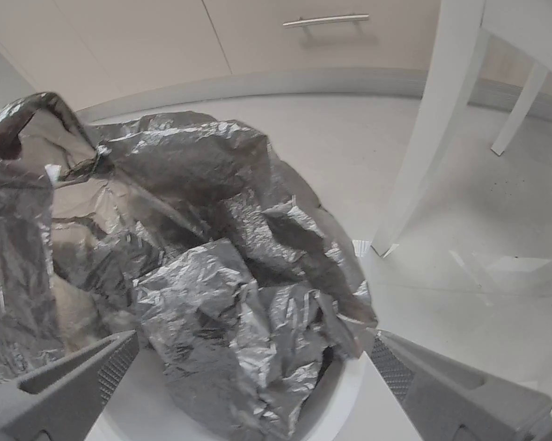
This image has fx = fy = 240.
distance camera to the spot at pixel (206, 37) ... 16.9 inches
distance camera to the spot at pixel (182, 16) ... 15.0 inches
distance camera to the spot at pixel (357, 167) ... 18.7 inches
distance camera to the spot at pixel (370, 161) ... 18.7 inches
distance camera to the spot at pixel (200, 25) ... 15.9 inches
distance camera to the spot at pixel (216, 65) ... 19.6 inches
